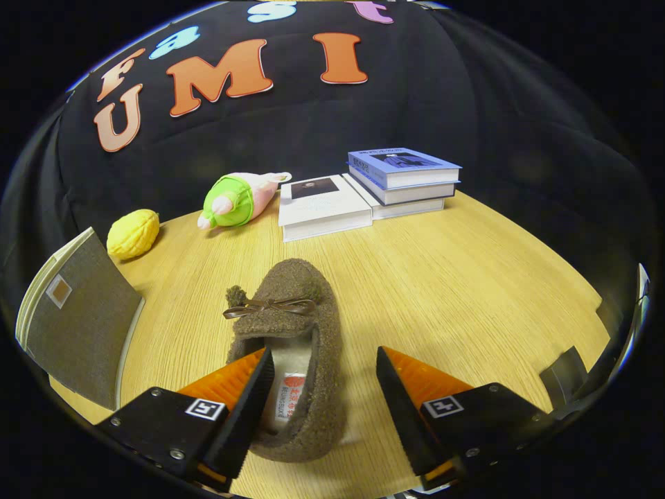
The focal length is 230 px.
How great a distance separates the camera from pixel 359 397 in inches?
6.01

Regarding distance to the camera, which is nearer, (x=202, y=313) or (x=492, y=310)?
(x=492, y=310)

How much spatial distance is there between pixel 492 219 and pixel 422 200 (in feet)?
0.550

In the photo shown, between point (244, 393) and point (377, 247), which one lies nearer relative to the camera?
point (244, 393)

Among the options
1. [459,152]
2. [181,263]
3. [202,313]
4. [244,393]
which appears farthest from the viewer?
[459,152]

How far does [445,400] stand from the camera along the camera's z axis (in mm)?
63

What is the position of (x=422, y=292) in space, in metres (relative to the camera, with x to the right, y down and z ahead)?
(0.109, 0.058, 0.254)

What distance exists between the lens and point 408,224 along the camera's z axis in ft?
1.304

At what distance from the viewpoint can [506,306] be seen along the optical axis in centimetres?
20.6

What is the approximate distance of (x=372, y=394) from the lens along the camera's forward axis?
6.07 inches

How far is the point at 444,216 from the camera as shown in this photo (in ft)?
1.351

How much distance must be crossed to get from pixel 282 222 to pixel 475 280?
0.323 meters

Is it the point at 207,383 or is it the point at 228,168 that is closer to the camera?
the point at 207,383

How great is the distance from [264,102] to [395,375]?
81.0cm

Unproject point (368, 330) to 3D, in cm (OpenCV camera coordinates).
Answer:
(3.8, 9.5, 21.7)

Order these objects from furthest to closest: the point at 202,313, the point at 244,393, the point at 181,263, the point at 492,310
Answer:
the point at 181,263 > the point at 202,313 > the point at 492,310 > the point at 244,393

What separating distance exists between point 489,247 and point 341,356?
29.9 cm

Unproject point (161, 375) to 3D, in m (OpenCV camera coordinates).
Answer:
(-0.201, 0.167, 0.166)

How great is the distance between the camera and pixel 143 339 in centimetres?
21.2

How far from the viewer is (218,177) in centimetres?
68.6

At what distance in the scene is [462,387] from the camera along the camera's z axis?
76 millimetres

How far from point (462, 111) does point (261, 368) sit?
0.979 meters

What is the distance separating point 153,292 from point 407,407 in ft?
1.391
